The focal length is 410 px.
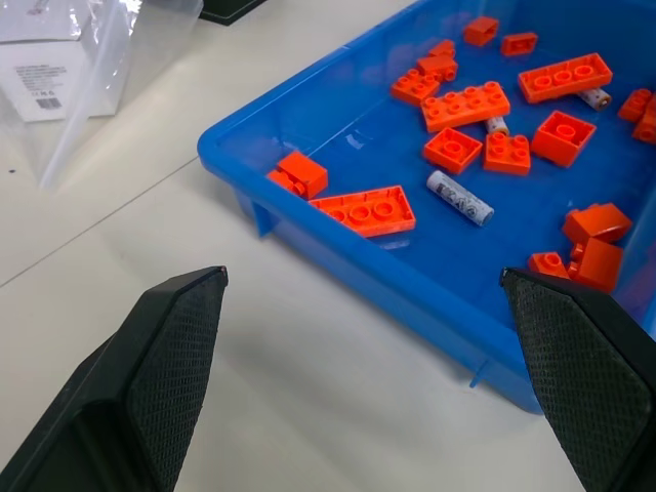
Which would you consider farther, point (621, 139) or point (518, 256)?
point (621, 139)

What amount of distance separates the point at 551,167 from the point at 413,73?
0.140 m

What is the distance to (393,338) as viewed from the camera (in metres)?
0.218

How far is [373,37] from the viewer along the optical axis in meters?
0.288

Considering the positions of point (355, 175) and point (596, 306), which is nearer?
point (596, 306)

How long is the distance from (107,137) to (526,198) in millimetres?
327

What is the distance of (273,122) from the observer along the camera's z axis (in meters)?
0.252

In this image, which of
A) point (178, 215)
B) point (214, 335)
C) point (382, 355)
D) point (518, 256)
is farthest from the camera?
point (178, 215)

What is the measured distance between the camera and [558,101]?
331 millimetres

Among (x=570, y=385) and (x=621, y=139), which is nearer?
(x=570, y=385)

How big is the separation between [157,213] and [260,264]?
0.296 feet

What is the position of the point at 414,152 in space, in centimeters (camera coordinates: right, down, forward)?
(6.3, -7.1, 29.8)

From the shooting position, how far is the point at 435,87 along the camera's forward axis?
33.4 cm

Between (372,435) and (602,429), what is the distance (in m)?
0.139

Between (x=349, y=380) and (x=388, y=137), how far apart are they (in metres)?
0.188

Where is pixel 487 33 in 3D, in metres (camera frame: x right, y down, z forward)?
(0.156, -0.213, 0.393)

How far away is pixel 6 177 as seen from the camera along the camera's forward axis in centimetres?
30.3

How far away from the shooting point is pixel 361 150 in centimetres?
30.1

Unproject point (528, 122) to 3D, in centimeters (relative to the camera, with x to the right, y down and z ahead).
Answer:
(15.8, -10.0, 31.7)

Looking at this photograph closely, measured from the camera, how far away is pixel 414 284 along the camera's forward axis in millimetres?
167

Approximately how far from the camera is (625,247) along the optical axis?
0.237 m

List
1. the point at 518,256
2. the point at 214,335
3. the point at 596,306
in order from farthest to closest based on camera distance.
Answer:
the point at 518,256, the point at 214,335, the point at 596,306

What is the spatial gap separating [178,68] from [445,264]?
326mm
